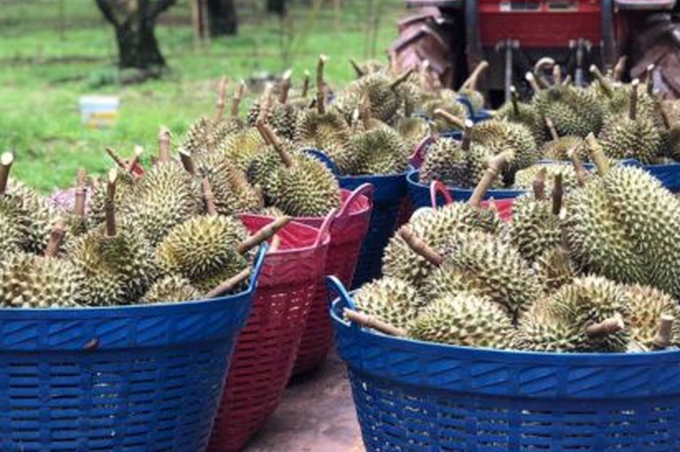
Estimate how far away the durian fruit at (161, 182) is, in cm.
344.7
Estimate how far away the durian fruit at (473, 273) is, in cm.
282.8
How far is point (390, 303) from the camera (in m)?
2.783
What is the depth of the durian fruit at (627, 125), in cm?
452.3
